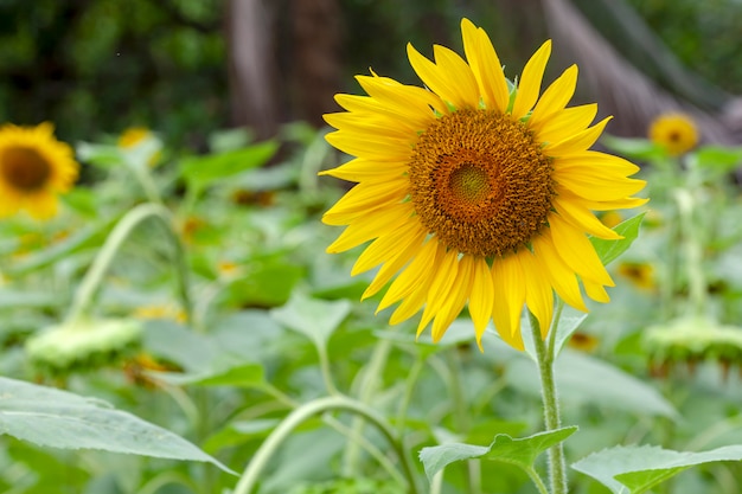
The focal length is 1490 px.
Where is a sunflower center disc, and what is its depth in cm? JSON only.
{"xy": [480, 183], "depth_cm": 80.6}
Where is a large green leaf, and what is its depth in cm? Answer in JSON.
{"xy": [494, 450], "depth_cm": 72.0}
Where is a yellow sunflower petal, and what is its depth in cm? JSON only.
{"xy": [389, 110], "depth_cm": 79.0}
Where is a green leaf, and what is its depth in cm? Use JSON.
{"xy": [593, 384], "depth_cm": 113.7}
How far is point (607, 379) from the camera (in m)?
1.159
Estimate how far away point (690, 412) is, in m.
1.370
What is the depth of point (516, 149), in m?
0.783
